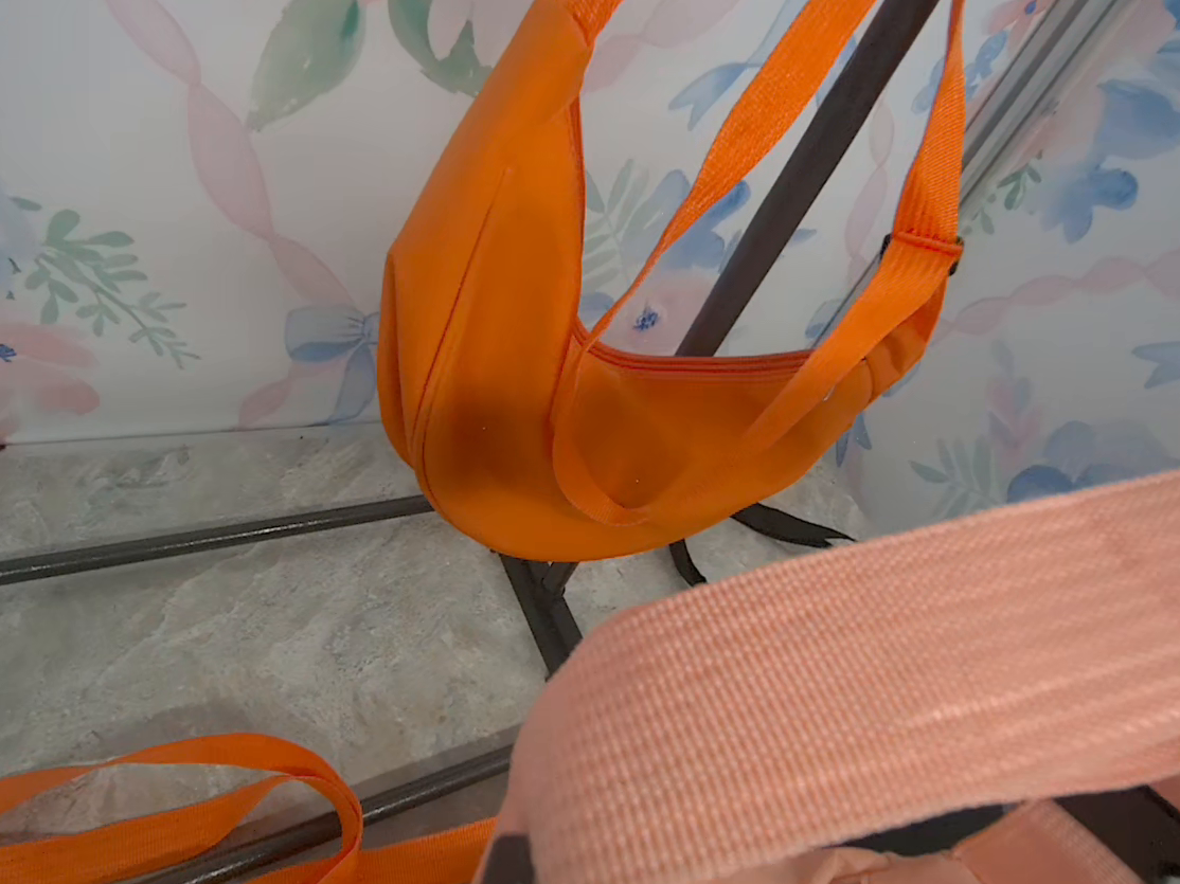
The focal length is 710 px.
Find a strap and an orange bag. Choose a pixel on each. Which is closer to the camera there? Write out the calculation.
Strap: at (1097, 636), depth: about 10.2 cm
Orange bag: at (583, 451), depth: about 31.8 cm
Compare the depths: 10.2 < 31.8
Closer to the camera: strap
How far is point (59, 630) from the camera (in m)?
0.41
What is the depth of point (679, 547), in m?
0.58
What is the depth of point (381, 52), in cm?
41.1
